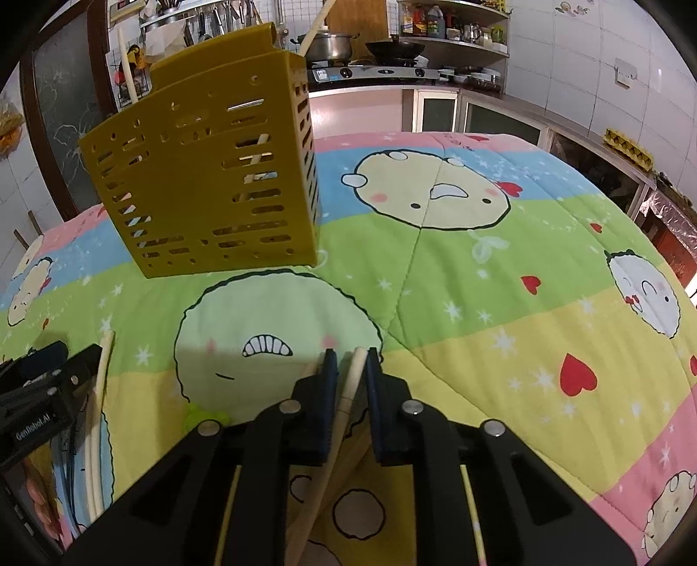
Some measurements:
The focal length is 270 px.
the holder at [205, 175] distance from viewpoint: 12.4 cm
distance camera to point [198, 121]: 10.1 cm
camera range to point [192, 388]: 11.4 cm
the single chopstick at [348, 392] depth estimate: 11.1 cm
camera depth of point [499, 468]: 4.8 cm
